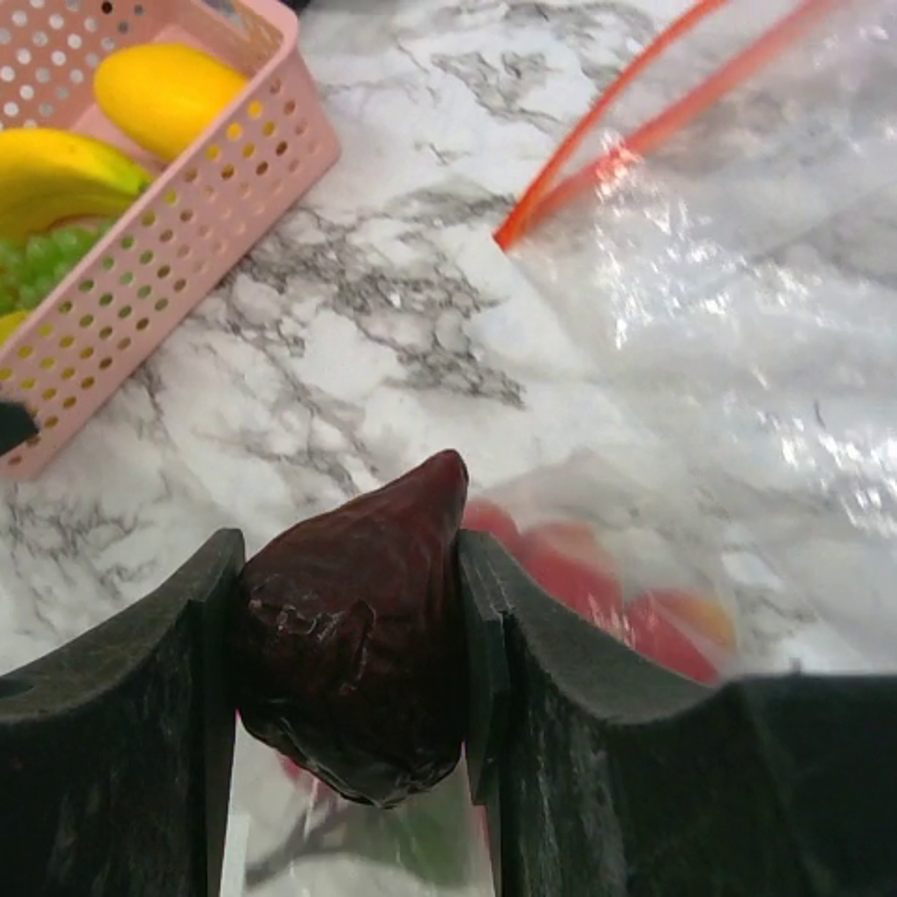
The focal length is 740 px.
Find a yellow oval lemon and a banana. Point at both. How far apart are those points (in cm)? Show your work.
Yellow oval lemon: pixel (165, 90), depth ≈ 39.5 cm
Banana: pixel (14, 187), depth ≈ 41.9 cm
Difference in the image plane ≈ 10.4 cm
Depth difference = 41.9 − 39.5 = 2.4 cm
Distance = √(difference in the image plane² + depth difference²) = √(10.4² + 2.4²) = 10.7 cm
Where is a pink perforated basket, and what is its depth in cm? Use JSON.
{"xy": [189, 208], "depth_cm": 36.4}
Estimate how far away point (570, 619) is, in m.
0.095
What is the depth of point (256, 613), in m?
0.117
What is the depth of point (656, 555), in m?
0.306
